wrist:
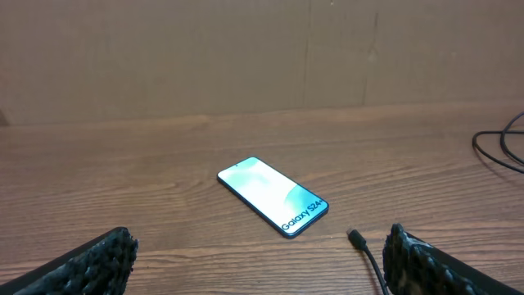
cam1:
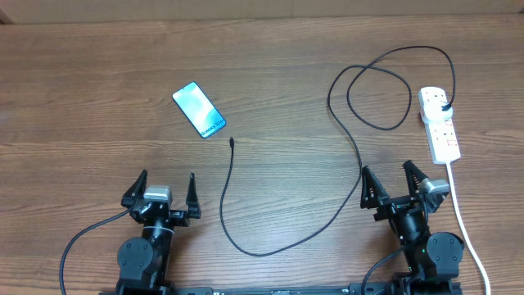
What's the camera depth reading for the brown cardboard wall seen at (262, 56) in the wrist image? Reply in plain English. It's 57.1 centimetres away.
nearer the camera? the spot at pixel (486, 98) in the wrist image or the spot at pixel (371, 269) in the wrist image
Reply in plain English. Looks like the spot at pixel (371, 269) in the wrist image.
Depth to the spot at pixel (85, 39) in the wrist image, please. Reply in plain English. The camera is 52.5 centimetres from the spot at pixel (85, 39) in the wrist image.
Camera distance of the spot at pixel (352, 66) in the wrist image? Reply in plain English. 59.6 centimetres or so.
